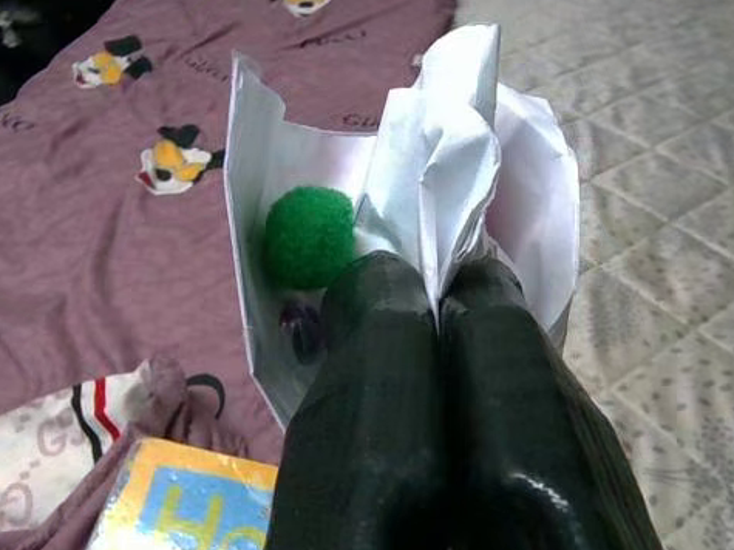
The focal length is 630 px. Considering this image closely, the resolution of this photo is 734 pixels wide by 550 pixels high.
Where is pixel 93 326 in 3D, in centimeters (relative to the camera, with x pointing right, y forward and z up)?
(-24.1, 56.0, -4.5)

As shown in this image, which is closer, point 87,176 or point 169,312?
point 169,312

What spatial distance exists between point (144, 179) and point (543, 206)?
69.1 cm

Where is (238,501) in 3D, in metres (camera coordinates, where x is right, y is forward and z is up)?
(-0.083, 0.411, -0.145)

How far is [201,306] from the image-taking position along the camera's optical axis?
0.570 meters

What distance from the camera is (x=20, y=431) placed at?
45.7cm

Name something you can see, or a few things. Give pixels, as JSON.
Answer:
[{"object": "crumpled white paper packet", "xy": [504, 186]}]

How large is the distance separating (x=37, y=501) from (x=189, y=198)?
1.180 ft

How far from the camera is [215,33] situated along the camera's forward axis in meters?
0.994

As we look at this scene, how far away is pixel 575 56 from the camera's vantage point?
2.889ft

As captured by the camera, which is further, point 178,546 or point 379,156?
point 178,546

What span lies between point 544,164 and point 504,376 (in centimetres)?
5.6

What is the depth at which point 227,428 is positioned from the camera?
0.476 metres

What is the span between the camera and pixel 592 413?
6.5cm

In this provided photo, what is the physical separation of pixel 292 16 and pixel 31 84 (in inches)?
16.43

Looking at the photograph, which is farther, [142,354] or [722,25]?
[722,25]

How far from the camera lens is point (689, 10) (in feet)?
3.150

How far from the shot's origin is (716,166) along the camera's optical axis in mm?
672
